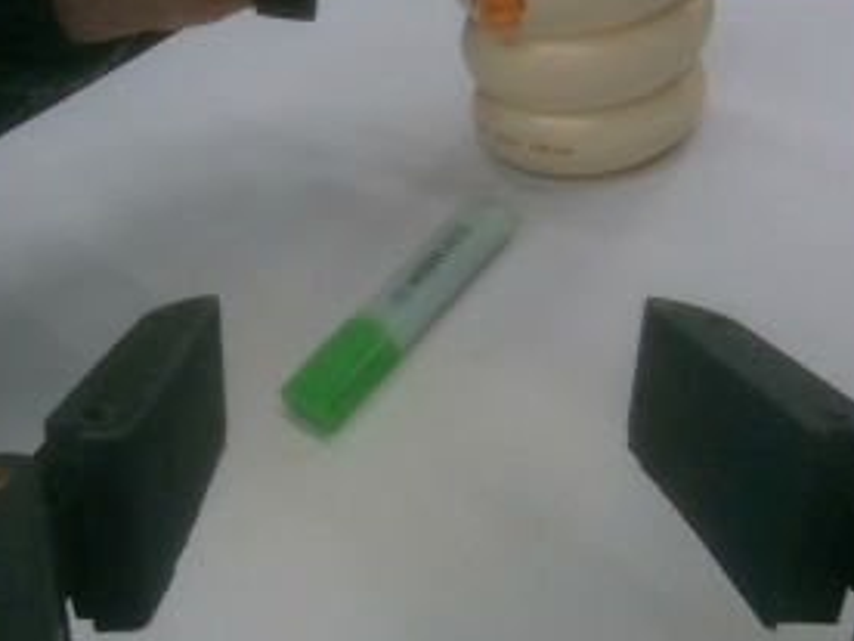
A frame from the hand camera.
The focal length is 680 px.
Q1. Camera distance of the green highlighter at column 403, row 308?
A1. 9.6 inches

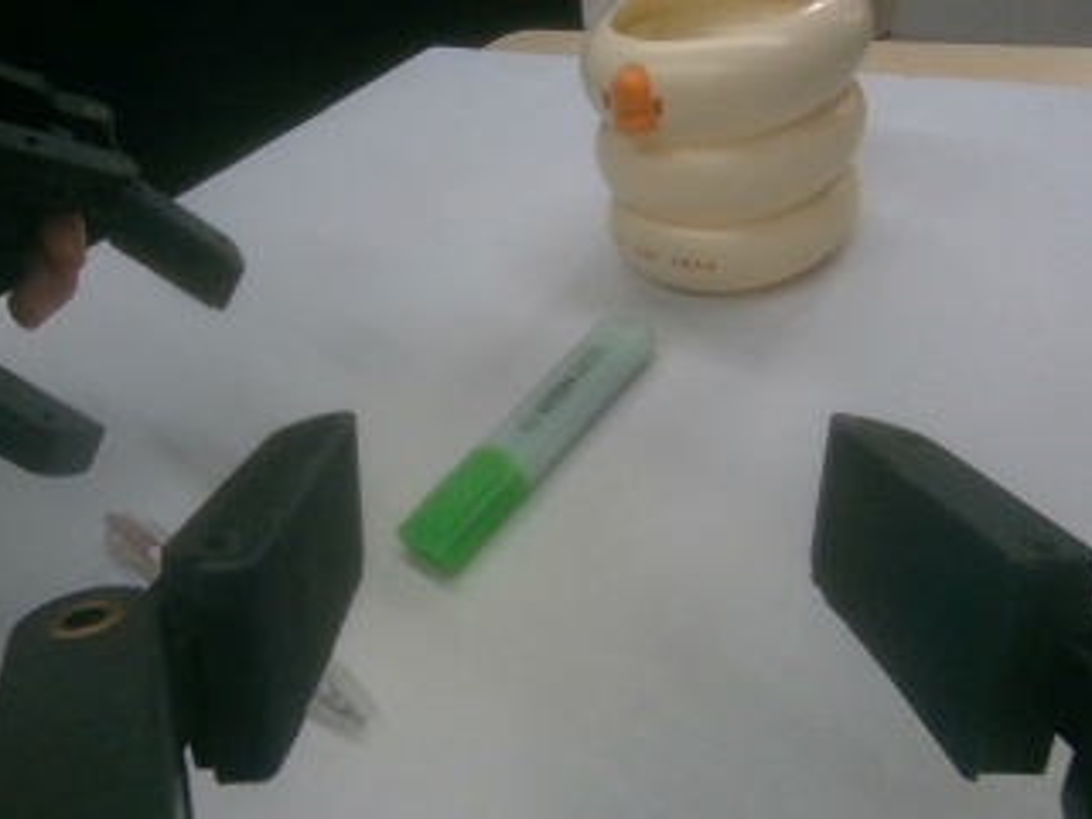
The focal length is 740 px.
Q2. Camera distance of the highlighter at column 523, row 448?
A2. 9.6 inches

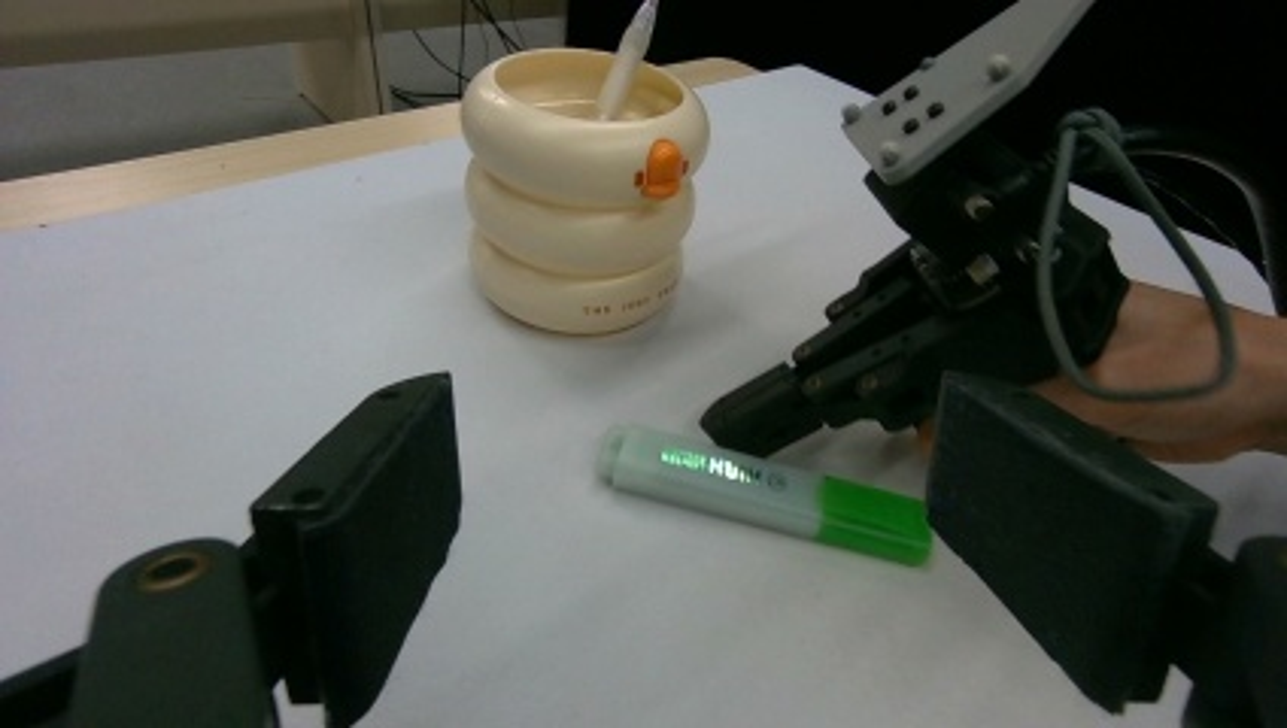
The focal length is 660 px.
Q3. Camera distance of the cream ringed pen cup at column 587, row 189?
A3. 9.7 inches

